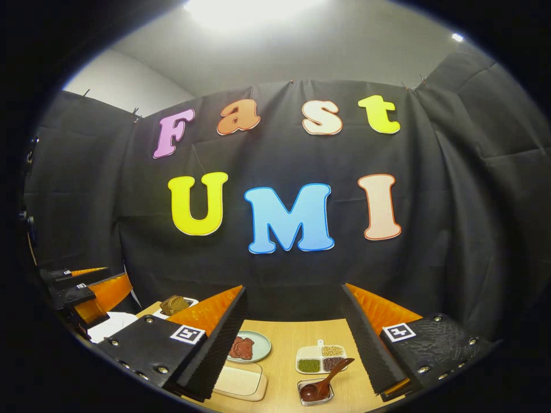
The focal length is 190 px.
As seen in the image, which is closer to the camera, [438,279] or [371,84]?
[438,279]

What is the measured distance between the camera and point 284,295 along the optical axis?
69.0 centimetres

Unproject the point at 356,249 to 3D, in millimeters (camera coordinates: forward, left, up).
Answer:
(673, -324, -197)

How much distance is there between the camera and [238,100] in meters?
0.865

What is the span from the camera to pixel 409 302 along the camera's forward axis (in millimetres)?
585

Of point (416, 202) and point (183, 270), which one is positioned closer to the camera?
point (416, 202)

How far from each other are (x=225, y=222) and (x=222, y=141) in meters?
0.440

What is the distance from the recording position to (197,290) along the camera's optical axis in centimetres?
73.0

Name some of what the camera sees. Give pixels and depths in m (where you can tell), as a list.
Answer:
- small clear holder (316,392)
- pale tray (238,381)
- table (291,338): 0.513 m

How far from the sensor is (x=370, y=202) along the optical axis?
69.0 centimetres

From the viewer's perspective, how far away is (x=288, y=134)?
79.0cm

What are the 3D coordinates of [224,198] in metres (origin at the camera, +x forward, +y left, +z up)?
(0.770, 0.222, 0.038)

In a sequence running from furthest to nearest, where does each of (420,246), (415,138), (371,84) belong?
(371,84) → (415,138) → (420,246)

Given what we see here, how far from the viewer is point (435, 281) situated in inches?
21.62

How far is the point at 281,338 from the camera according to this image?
51.6cm

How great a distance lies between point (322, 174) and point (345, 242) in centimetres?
33.4

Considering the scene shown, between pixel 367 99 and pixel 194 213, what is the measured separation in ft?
3.748

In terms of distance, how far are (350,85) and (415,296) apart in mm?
1379
